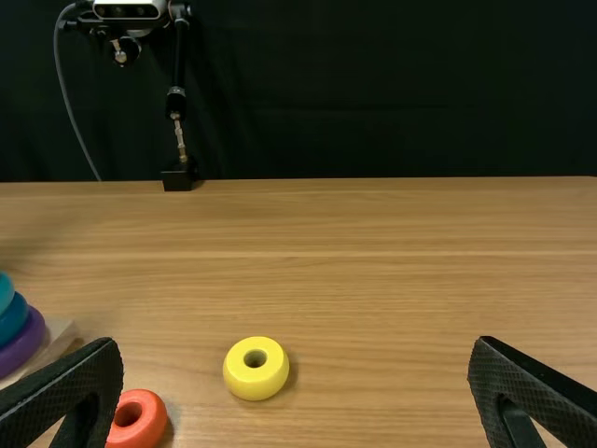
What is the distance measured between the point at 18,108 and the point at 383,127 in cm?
72.7

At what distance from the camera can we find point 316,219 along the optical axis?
19.54 inches

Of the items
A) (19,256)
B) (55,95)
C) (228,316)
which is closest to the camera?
(228,316)

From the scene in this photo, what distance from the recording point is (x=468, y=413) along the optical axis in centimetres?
24.6

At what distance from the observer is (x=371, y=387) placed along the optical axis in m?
0.27

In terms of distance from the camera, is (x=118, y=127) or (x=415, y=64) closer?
(x=415, y=64)

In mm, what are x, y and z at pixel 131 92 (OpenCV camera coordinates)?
(-307, -253, 684)

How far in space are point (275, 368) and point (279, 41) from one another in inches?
22.40

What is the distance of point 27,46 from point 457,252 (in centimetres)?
80.9

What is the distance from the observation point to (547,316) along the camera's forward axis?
322mm

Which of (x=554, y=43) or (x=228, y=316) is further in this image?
(x=554, y=43)

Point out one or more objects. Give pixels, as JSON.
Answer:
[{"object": "yellow ring", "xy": [254, 385]}]

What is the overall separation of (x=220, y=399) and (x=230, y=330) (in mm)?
69

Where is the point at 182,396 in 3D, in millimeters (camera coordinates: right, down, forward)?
(-81, 126, 266)

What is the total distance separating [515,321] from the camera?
31.9 cm

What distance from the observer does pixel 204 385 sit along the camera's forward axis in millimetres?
274

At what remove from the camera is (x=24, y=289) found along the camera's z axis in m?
0.38

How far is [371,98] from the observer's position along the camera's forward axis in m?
0.66
